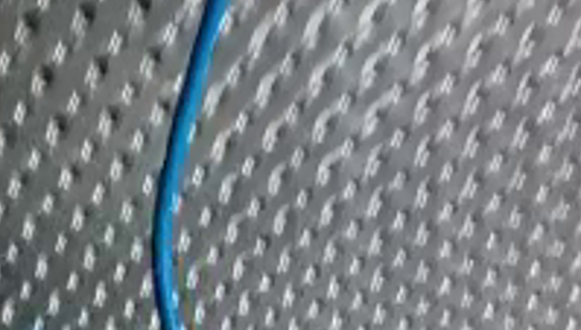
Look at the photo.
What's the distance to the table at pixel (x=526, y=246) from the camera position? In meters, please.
0.397

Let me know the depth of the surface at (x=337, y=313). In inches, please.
15.6

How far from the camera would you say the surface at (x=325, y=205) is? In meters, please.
0.364

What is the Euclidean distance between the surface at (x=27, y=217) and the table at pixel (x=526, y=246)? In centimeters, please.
21.5

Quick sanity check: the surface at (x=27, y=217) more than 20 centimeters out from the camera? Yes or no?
Yes.

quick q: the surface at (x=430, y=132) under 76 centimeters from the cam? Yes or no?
Yes.

